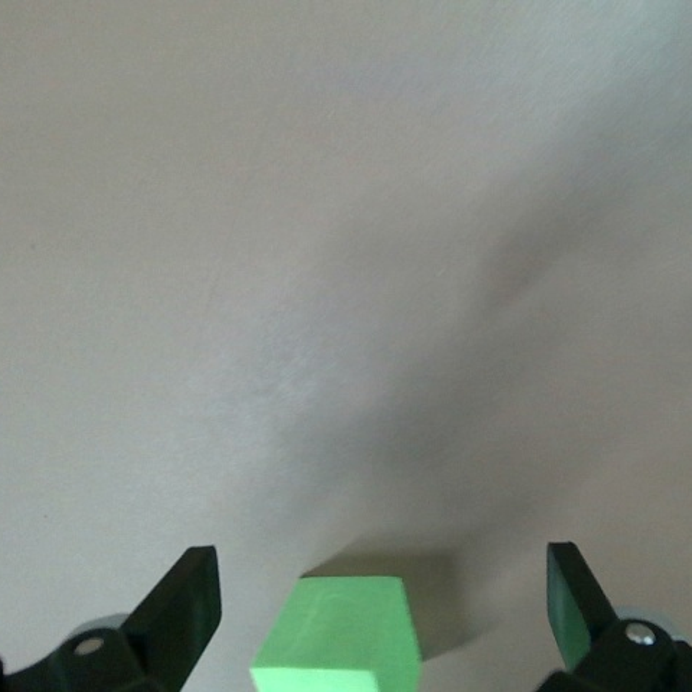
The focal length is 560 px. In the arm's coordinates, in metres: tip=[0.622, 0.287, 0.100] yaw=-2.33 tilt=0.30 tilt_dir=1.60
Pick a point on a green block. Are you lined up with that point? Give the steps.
Green block: at (342, 635)
Where the gripper would land: (441, 409)
Gap right in the image ≈ -0.042 m
Gap up in the image ≈ -0.104 m
Image right, in the arm's axes = (cos(yaw), sin(yaw)) = (cos(-2.33), sin(-2.33)) = (-0.688, -0.725)
Image up, in the arm's axes = (-sin(yaw), cos(yaw)) = (0.725, -0.688)
Move = gap right × image right + gap up × image up = -0.042 × (-0.688, -0.725) + (-0.104) × (0.725, -0.688) = (-0.047, 0.102) m
Target = tip + move = (0.622, 0.287) + (-0.047, 0.102) = (0.575, 0.389) m
Length of the move = √((-0.047)² + 0.102²) = 0.112 m
Lined up (within 0.02 m)? 0.112 ≥ 0.02, so no
